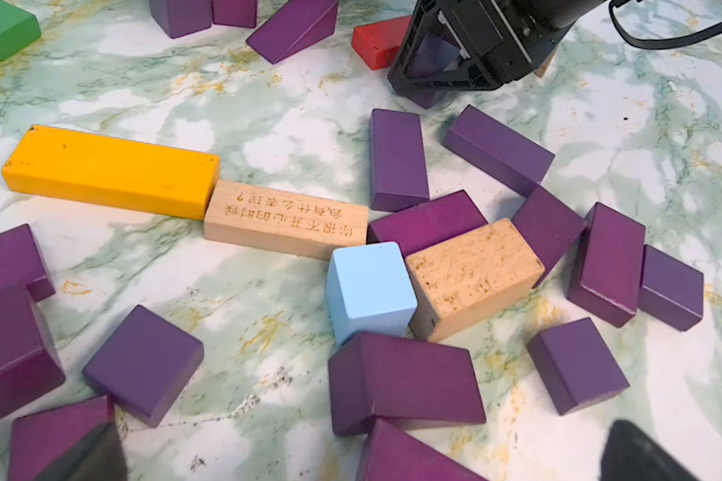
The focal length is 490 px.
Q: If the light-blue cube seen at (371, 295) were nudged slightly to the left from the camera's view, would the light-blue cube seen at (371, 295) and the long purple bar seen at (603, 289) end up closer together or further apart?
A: Further apart.
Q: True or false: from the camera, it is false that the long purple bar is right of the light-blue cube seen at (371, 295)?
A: False.
